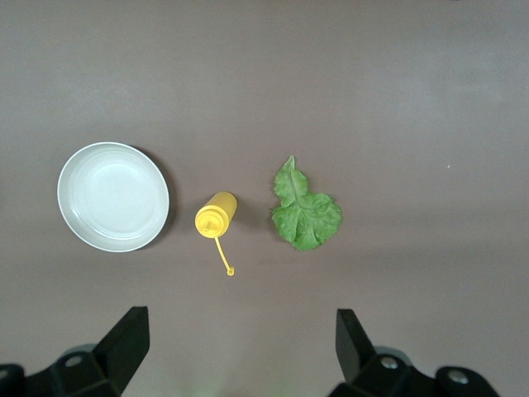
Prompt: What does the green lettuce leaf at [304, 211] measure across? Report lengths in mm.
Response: approximately 94 mm

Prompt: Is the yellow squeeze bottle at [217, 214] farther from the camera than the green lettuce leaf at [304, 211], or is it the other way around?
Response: the green lettuce leaf

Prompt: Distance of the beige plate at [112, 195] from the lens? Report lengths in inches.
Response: approximately 22.9 in

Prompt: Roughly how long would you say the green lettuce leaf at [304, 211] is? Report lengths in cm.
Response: approximately 14.3 cm

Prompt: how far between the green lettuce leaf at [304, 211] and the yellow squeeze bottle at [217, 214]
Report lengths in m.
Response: approximately 0.190 m

